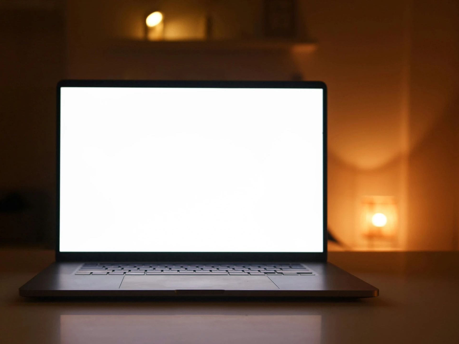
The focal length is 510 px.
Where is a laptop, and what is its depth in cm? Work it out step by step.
Pixel: (193, 193)
Opposite edges: (58, 188), (325, 198)
Size in the image = sqrt((325 - 58)**2 + (198 - 188)**2) = 267 px
Actual size ~ 34.8 cm
Distance = focal length * actual size / size in the image = 510 * 34.8 / 267 = 66.5 cm
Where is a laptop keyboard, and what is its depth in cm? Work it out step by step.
Pixel: (194, 270)
Opposite edges: (76, 272), (309, 270)
Size in the image = sqrt((309 - 76)**2 + (272 - 270)**2) = 233 px
Actual size ~ 28.0 cm
Distance = focal length * actual size / size in the image = 510 * 28.0 / 233 = 61.3 cm
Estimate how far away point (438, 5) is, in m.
0.83
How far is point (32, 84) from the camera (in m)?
0.83
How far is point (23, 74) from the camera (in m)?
0.83
